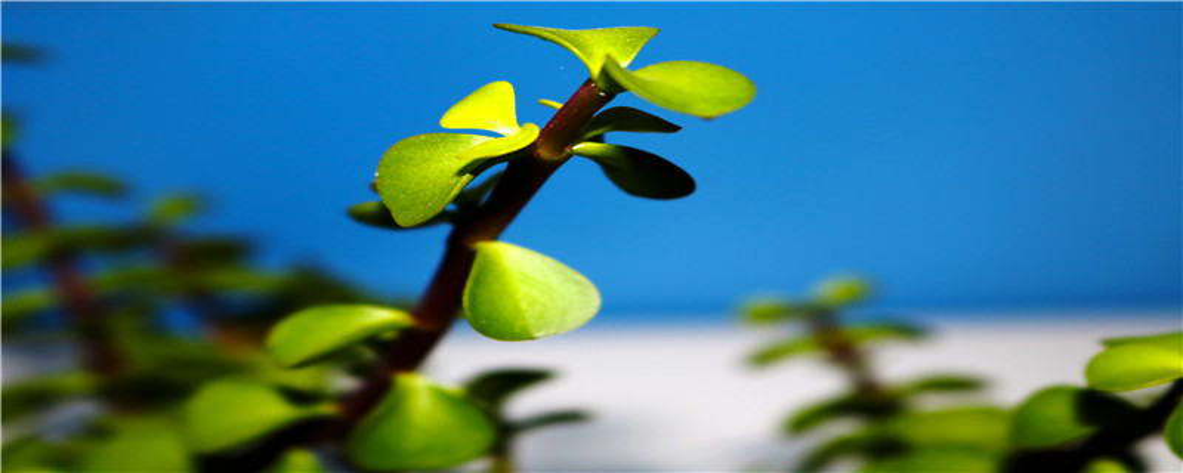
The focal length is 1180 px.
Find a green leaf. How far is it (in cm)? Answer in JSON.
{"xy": [593, 43], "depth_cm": 11.1}
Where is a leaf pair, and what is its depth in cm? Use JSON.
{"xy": [648, 80], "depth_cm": 10.5}
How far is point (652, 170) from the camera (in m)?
0.12
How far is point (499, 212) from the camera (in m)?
0.12
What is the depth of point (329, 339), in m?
0.13
